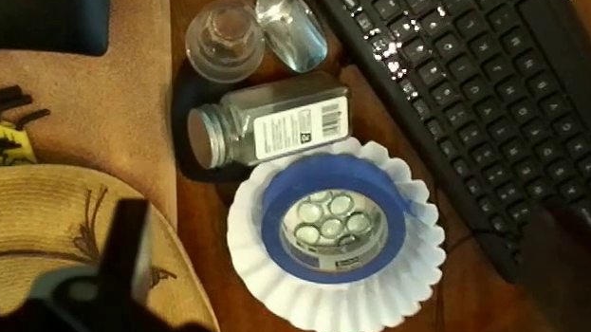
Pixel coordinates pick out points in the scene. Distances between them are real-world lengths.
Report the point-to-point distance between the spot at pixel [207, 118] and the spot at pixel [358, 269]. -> It's about 18.3 cm.
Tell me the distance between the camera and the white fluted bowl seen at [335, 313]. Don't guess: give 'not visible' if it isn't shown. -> 56.5 cm from the camera.
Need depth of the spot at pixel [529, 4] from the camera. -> 48.1 cm.
